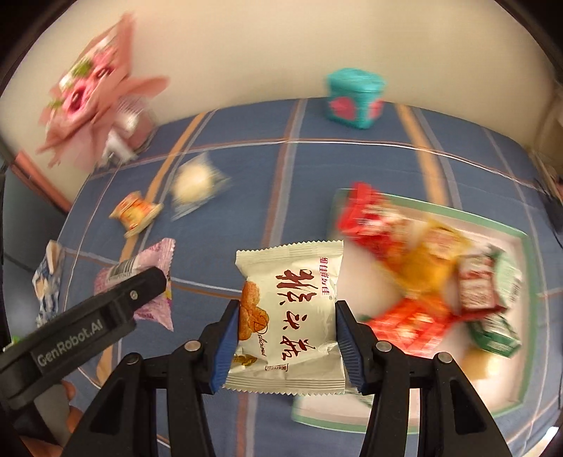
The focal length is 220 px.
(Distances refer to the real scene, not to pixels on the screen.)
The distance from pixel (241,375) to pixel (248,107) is 45.7 cm.
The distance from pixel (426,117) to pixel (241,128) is 36.1 cm.
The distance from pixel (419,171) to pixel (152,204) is 38.8 cm.
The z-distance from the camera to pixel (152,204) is 27.2 cm.
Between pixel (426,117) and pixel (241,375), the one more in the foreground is pixel (241,375).
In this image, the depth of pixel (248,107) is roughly 37.7 cm.
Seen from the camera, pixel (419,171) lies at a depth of 24.5 cm.
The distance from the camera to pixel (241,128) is 34.0 cm.
